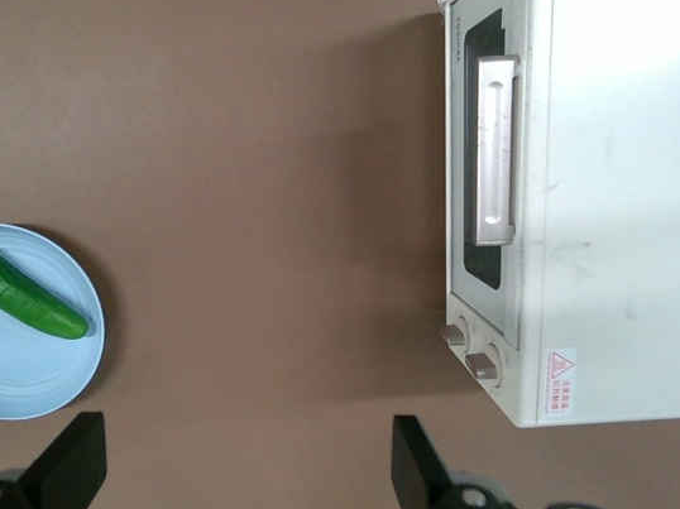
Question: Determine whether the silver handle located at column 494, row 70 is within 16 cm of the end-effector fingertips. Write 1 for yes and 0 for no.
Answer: 0

